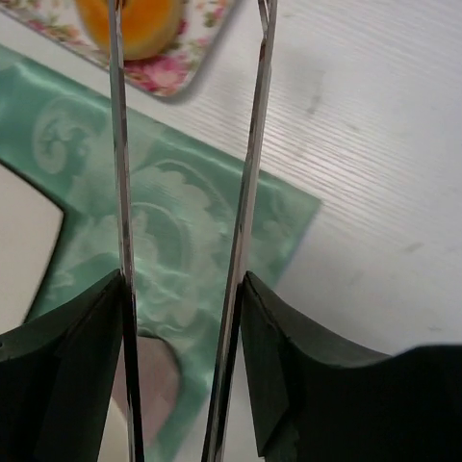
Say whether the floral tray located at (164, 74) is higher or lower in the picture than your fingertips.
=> Higher.
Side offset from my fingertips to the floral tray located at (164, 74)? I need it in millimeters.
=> 24 mm left.
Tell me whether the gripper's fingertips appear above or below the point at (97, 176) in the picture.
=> Below.
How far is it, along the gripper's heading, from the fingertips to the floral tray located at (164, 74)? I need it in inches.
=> 8.4 in.
